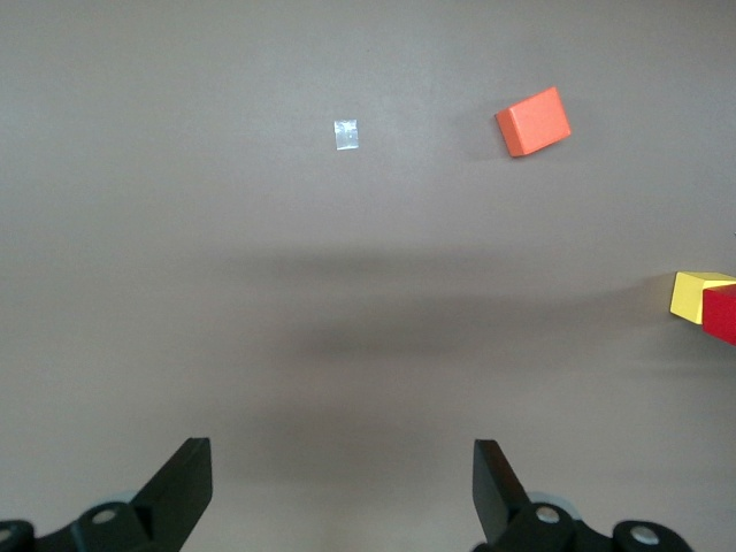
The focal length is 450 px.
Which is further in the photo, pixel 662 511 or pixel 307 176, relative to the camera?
pixel 662 511

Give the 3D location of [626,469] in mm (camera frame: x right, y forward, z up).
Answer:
(332, 576, -246)

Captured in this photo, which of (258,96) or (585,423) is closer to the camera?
(258,96)

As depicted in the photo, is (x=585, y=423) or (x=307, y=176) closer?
(x=307, y=176)

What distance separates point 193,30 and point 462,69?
281 mm

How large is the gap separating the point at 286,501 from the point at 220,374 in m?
0.199

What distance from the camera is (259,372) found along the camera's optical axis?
545 mm

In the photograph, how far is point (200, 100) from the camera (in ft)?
1.547

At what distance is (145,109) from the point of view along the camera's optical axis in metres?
0.474

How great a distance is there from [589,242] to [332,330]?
1.027 feet

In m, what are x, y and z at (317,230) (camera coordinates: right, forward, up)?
(-0.060, 0.504, 0.057)

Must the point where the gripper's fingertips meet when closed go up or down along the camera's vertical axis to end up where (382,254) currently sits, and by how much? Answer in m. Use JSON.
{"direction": "up", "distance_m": 0.092}

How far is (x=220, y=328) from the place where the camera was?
0.532m

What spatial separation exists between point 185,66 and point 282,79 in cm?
10.2

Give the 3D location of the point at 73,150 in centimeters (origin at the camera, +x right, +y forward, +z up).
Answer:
(-32.7, 48.4, 14.3)

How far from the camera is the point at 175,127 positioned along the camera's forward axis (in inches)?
18.82

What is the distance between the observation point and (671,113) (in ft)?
1.550

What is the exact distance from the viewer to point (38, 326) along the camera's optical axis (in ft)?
1.748

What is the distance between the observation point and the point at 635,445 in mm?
568

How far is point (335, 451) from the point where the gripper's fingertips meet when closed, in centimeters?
43.8

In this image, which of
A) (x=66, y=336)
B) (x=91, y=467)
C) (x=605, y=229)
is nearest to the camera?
(x=605, y=229)

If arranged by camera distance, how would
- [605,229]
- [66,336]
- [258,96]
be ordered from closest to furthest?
[258,96] → [605,229] → [66,336]

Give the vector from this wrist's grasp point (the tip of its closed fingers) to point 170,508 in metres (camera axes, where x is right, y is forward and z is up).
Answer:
(-0.044, -0.044, 0.000)

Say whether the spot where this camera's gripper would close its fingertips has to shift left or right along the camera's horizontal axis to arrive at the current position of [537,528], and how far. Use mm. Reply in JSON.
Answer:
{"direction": "right", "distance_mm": 48}

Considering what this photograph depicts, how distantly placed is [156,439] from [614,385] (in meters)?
0.582

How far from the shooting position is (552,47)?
0.458m

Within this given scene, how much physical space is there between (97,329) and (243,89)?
33.3 cm
